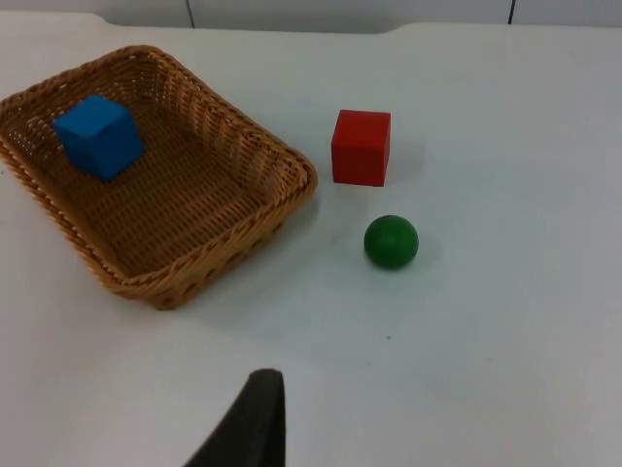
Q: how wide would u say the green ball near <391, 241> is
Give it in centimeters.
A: It measures about 4.2cm.
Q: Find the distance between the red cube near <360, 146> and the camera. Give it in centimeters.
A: 51.0cm, roughly.
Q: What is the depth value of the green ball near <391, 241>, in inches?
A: The green ball near <391, 241> sits about 18.0in away.
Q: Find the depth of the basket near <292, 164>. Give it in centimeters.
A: I'd say 48.2cm.
